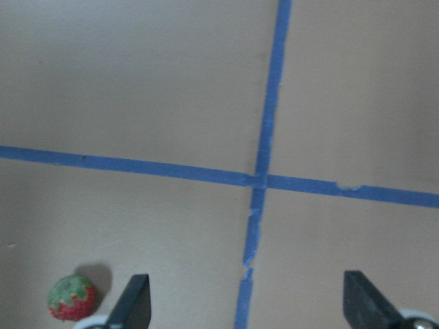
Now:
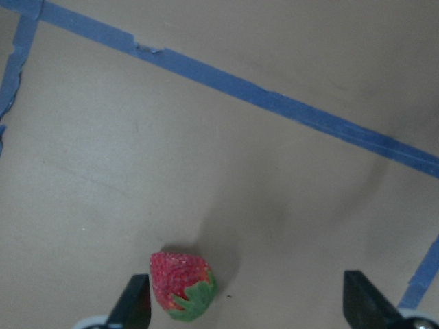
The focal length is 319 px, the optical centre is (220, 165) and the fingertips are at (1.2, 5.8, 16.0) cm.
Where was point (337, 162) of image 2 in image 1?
out of view
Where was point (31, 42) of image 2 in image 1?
[263, 204]
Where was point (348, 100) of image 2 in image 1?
out of view
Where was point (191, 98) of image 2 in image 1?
[389, 215]
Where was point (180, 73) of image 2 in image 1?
[377, 200]
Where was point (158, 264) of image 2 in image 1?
out of view
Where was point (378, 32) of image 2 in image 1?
out of view
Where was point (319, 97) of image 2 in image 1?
out of view
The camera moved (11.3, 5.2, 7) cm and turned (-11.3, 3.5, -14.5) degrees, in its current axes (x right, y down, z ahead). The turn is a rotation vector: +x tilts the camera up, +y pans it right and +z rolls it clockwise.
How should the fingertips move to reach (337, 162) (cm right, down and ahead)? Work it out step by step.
In image 1: out of view, so can't triangulate
Estimated depth ≈ 16.5 cm
Right of the camera = (x - centre x) · depth / focal length = (337 - 220) · 16.5 / 319 = 6.1 cm
Down from the camera = (y - centre y) · depth / focal length = (162 - 165) · 16.5 / 319 = -0.2 cm
From the fingertips = (right, down, depth) - fingertips = (6.1, -0.2, 16.5) - (1.2, 5.8, 16.0) = (4.9, -6.0, 0.5) cm
Is that point where the fingertips would close? no
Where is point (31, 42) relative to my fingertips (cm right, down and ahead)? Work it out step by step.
In image 1: (263, 204)
Lens distortion: small
Without the rotation = (263, 204) rotated by (11.3, -3.5, 14.5) degrees = (240, 148)
Shift in x = 240 - 31 = 209 px
Pixels from centre = 240 - 220 = 20 px
Depth = (focal length · move right - pixels from centre · move ahead) / shift = (319 · 11.3 - 20 · 7) / 209 = (3604.7 - 140) / 209 = 3464.7 / 209 = 16.6 cm
Right of the camera = (x - centre x) · depth / focal length = (31 - 220) · 16.6 / 319 = -9.8 cm
Down from the camera = (y - centre y) · depth / focal length = (42 - 165) · 16.6 / 319 = -6.4 cm
From the fingertips = (right, down, depth) - fingertips = (-9.8, -6.4, 16.6) - (1.2, 5.8, 16.0) = (-11.0, -12.2, 0.6) cm
Is that point where the fingertips would close? no
